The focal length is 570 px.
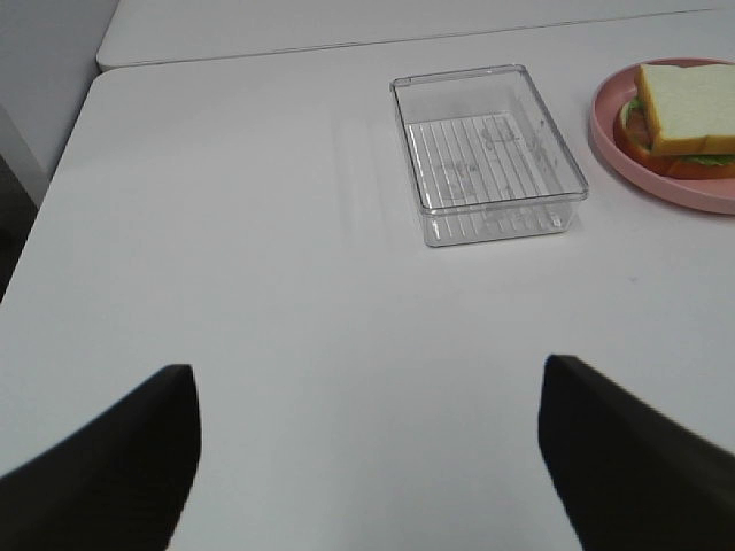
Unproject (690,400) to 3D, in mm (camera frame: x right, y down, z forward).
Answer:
(214, 98, 376)

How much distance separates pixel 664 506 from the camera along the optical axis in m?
0.076

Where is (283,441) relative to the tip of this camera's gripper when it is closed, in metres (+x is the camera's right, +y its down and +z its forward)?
(-0.053, 0.093, 0.249)

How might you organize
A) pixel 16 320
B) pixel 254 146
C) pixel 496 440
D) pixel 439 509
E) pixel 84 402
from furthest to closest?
pixel 254 146 → pixel 16 320 → pixel 84 402 → pixel 496 440 → pixel 439 509

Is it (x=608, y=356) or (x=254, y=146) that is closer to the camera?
(x=608, y=356)

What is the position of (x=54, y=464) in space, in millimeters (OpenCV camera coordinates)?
(-44, 30, 80)

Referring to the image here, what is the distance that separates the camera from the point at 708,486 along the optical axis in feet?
0.233

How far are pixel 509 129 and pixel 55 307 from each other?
1.448 ft

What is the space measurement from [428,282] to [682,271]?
0.197 m

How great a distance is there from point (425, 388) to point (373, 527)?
0.311 feet

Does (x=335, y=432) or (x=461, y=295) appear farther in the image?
(x=461, y=295)

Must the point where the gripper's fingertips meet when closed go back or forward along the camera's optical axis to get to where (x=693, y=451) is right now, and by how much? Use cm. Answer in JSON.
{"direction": "back", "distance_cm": 4.0}

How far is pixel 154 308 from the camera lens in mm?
446

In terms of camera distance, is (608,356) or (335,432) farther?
(608,356)

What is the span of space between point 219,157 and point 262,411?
0.920 feet

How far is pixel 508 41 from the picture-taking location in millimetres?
683

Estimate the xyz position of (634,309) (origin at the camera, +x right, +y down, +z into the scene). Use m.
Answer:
(0.200, 0.044, 0.425)

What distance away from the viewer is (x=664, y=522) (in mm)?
76

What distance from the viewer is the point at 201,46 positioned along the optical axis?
71.0 cm

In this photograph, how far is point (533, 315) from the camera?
1.397 ft

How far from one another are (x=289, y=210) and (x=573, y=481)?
1.400 ft

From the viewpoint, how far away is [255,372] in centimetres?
40.4

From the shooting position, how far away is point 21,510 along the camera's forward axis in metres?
0.068

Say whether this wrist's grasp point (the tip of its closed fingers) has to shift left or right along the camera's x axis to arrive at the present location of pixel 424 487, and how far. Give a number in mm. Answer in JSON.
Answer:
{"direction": "right", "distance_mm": 36}

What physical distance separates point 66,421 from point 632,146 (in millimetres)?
507

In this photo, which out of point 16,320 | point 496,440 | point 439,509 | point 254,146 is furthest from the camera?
point 254,146

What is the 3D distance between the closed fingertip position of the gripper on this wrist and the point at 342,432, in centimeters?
26.6
